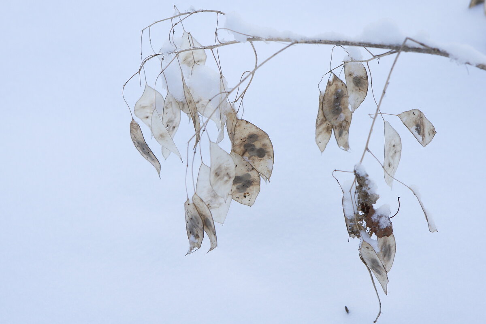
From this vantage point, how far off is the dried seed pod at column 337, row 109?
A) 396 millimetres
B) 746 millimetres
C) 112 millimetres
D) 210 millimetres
A
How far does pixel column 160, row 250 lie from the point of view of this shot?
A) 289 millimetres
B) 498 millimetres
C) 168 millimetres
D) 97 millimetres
B
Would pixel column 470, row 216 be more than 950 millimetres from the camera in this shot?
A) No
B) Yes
A
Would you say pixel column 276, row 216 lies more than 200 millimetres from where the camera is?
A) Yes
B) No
A
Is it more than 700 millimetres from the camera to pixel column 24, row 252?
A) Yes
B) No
B
